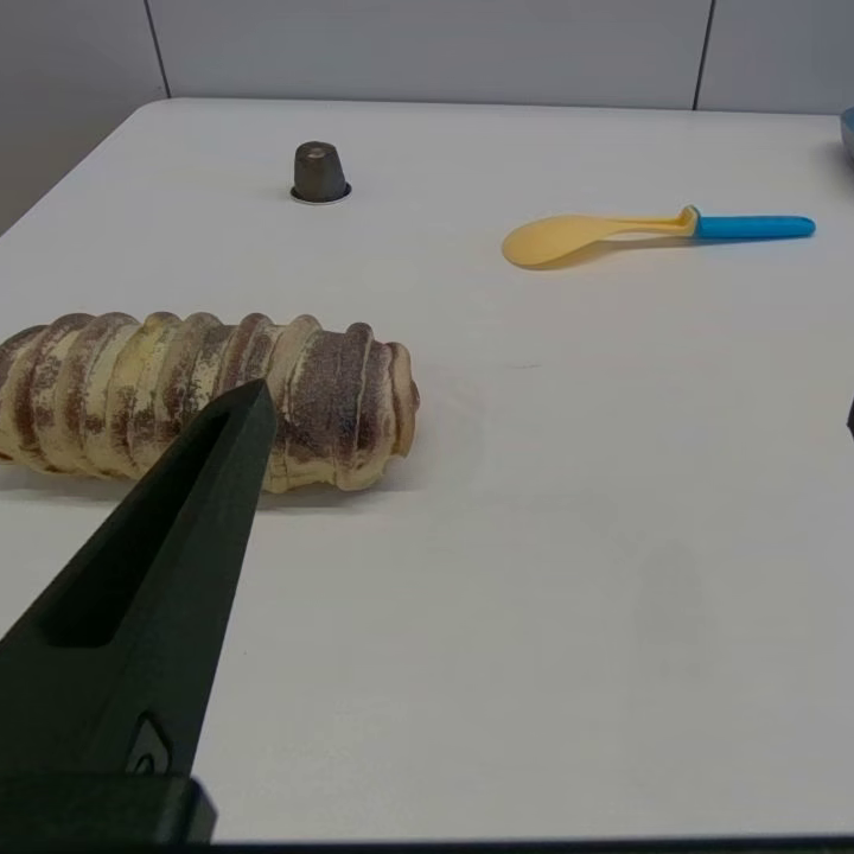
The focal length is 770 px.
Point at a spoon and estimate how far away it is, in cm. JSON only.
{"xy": [548, 239], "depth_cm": 39.9}
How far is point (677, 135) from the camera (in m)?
0.541
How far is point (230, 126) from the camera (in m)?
0.527
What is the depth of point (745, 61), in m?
0.560
